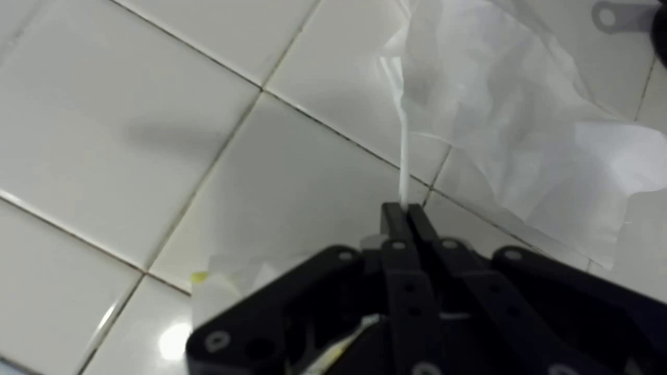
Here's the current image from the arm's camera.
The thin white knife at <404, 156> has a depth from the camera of 21 centimetres.
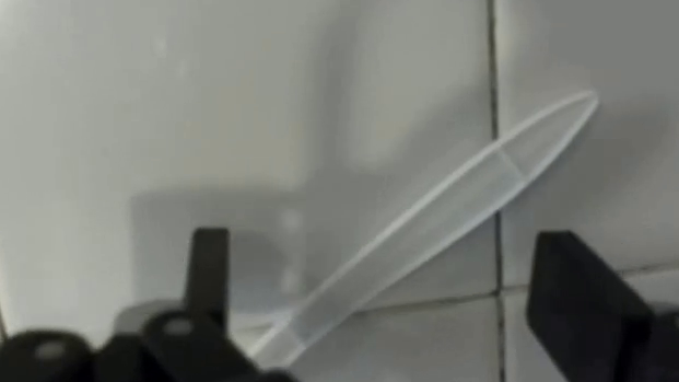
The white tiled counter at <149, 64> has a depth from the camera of 15 centimetres.
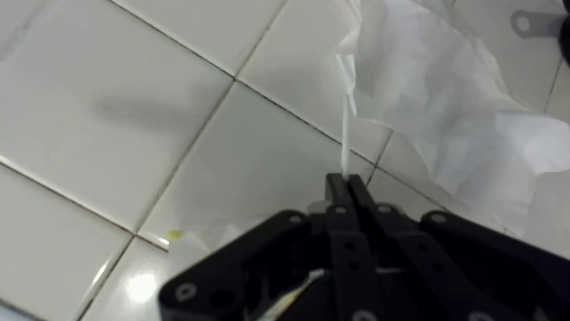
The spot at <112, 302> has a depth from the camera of 17 centimetres.
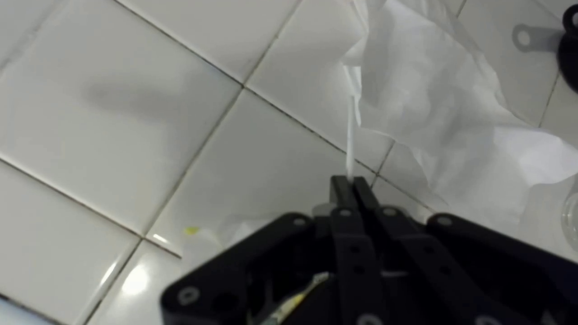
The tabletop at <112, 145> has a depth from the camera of 19 centimetres.
